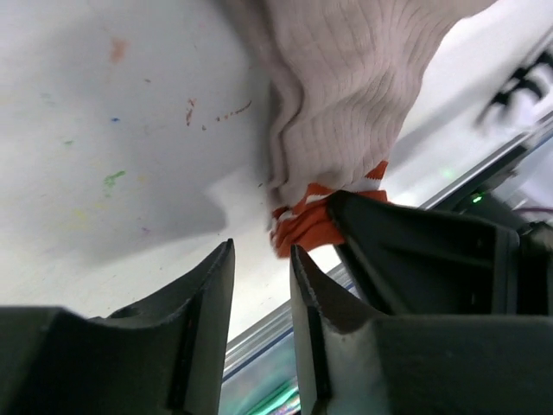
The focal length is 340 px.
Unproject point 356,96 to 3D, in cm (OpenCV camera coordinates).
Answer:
(3.1, -4.4, 13.0)

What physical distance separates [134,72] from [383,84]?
92 millimetres

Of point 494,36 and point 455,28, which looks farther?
point 494,36

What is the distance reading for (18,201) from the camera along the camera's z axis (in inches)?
3.57

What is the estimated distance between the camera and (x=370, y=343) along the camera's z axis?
3.3cm

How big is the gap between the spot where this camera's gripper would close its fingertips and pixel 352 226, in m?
0.048

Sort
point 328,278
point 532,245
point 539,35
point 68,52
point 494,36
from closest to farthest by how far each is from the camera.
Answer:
point 68,52, point 328,278, point 532,245, point 494,36, point 539,35

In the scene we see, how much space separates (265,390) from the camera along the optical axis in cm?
58.4

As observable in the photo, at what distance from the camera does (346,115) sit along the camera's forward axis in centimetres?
13.6

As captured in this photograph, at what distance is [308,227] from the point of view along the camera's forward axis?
170 millimetres

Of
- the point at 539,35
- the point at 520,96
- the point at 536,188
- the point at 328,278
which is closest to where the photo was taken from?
the point at 328,278

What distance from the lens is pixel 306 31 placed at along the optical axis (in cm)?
9.6

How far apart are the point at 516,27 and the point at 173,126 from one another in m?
0.198

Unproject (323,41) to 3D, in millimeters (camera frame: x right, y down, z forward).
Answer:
(14, -50, 101)

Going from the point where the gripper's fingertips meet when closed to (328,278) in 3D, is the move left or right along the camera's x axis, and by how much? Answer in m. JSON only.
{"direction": "right", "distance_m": 0.022}

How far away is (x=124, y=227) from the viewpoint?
12.1 centimetres

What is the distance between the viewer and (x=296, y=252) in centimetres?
13.0

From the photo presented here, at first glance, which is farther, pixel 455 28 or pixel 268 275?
pixel 268 275

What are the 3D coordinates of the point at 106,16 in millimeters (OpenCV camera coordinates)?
(-37, -42, 73)

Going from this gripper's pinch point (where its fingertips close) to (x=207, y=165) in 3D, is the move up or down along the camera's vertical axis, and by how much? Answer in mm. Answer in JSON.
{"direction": "up", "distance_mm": 34}

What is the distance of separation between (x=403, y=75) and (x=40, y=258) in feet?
0.492

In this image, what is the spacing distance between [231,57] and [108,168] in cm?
4.8

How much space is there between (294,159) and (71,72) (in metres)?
0.082

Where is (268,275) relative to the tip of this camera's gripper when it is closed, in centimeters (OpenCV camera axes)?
(0.1, 2.7, 8.1)

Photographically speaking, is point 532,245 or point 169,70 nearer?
point 169,70

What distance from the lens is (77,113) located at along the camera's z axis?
83 millimetres

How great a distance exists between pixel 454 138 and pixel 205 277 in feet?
0.746
